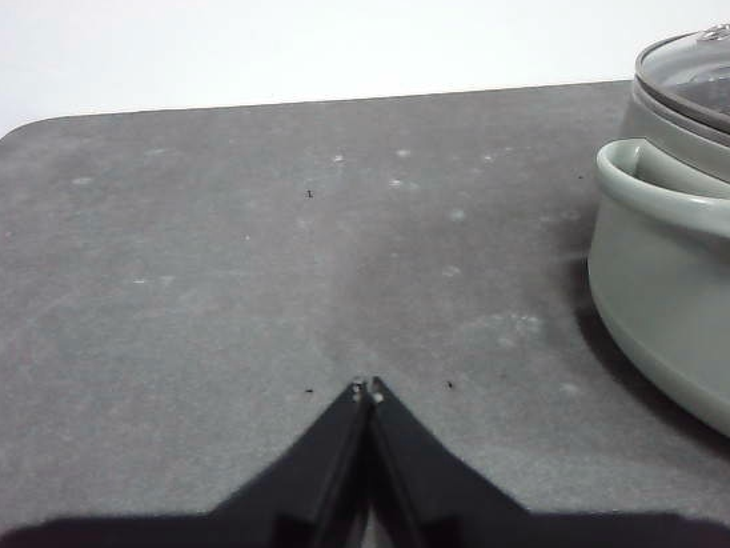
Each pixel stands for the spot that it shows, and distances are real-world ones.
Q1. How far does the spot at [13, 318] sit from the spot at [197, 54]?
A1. I'd say 45.0 centimeters.

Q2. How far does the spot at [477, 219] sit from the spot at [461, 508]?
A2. I'd say 40.2 centimeters.

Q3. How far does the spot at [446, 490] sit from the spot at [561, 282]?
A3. I'd say 32.5 centimeters.

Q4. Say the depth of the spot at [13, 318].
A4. About 37.9 centimeters from the camera.

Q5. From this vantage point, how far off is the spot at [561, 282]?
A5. It's roughly 38.6 centimeters from the lens.

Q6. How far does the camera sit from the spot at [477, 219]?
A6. It's about 46.7 centimeters away.

